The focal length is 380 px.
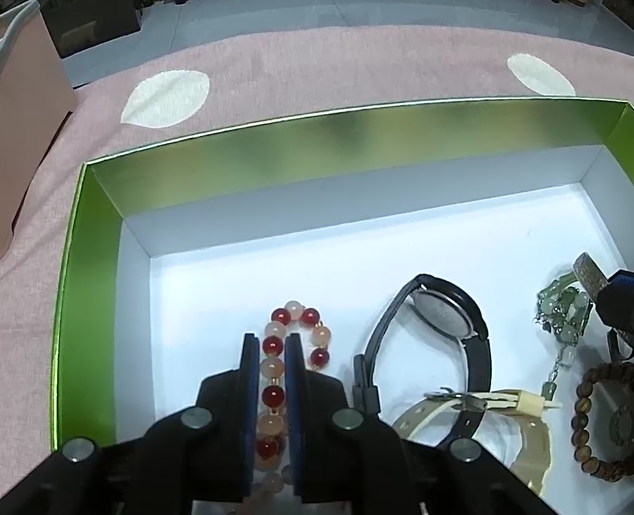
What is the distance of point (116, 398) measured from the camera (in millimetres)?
111

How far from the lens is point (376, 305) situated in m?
0.17

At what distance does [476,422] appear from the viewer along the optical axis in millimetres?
131

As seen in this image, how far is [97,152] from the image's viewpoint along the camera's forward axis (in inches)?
8.69

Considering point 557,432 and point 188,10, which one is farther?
point 188,10

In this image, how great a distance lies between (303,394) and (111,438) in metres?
0.07

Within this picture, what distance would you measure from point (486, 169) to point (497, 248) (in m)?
0.04

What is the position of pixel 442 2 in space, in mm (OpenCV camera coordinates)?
(563, -1053, 1287)

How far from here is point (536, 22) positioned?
1293mm

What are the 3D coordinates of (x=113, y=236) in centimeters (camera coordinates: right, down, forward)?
(-8.0, -0.8, 13.5)

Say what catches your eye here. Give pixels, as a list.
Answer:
- red-and-pink bead bracelet (295, 329)

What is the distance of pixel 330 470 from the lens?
0.07 metres

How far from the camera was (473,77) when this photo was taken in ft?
0.87

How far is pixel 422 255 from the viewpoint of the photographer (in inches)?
7.19

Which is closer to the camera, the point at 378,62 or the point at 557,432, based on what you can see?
the point at 557,432

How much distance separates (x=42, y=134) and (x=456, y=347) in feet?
0.97

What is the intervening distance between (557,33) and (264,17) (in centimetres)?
130.9

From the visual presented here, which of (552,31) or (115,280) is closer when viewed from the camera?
(115,280)
